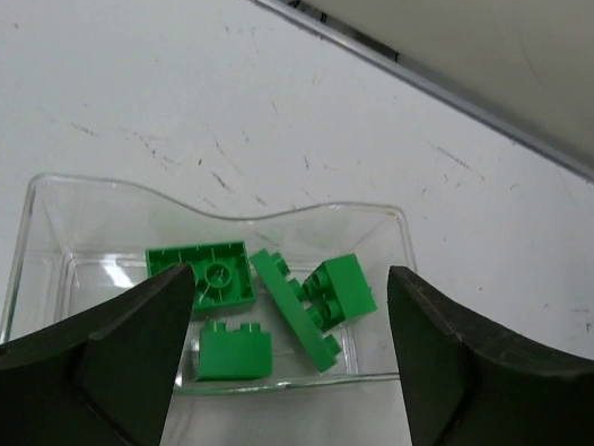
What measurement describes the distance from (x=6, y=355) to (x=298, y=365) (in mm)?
173

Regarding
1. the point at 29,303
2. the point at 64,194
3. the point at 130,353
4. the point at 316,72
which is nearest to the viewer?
the point at 130,353

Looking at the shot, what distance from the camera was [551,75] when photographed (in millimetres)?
426

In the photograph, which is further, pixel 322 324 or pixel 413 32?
pixel 413 32

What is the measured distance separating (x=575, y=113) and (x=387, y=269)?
1.058ft

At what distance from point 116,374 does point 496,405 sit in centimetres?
7.3

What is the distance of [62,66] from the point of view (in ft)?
0.864

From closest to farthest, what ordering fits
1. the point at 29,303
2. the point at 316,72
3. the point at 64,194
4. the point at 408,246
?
the point at 29,303 < the point at 64,194 < the point at 408,246 < the point at 316,72

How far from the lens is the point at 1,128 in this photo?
234 millimetres

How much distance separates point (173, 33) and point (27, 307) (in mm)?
201

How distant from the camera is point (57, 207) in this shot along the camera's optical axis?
226 mm

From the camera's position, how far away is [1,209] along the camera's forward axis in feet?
0.708

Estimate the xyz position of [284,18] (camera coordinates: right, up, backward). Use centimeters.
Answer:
(-1.0, 16.3, -35.4)

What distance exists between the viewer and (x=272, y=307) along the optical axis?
240 millimetres

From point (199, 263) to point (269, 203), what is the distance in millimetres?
70

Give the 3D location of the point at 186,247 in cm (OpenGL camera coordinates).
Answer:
(-5.2, -1.2, -21.1)

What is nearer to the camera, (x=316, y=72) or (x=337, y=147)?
(x=337, y=147)

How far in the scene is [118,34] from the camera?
0.288m

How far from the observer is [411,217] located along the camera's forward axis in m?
0.304

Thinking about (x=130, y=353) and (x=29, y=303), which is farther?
(x=29, y=303)

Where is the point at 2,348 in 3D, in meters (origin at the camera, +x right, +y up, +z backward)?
(-0.053, -0.023, -0.080)

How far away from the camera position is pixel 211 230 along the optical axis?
9.80 inches

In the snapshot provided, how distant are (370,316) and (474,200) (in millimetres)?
138
